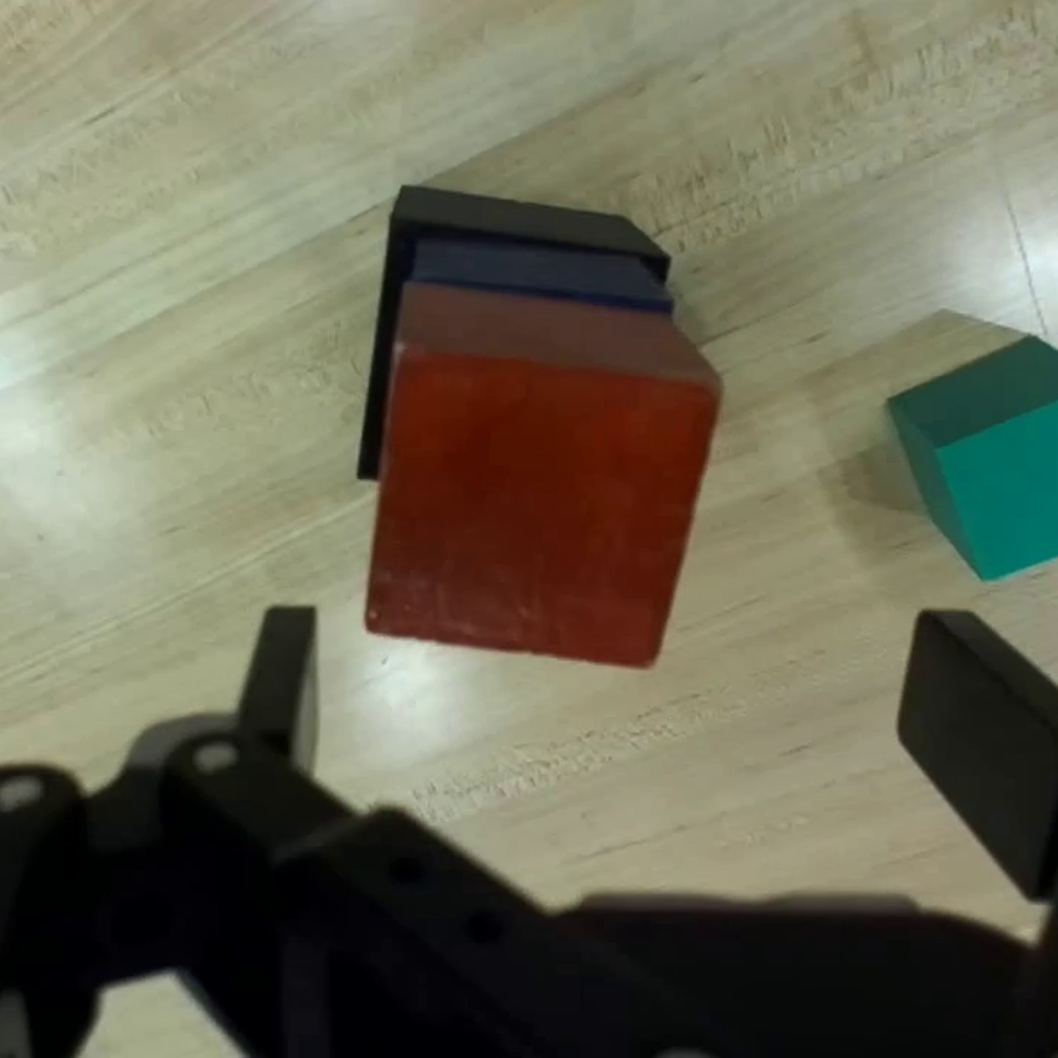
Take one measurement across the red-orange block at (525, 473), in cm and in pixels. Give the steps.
Real size ≈ 4.8 cm
Edges: (382, 456), (696, 495)
Apparent size = sqrt((696 - 382)^2 + (495 - 456)^2) = 316 px
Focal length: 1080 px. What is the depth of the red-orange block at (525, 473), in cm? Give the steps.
Depth = focal length * real size / apparent size = 1080 * 4.8 / 316 = 16.4 cm
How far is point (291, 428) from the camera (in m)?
0.343
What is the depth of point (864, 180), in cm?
30.5
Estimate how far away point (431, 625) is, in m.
0.175
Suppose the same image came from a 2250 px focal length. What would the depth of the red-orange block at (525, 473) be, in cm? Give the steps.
Depth = focal length * real size / apparent size = 2250 * 4.8 / 316 = 34.2 cm
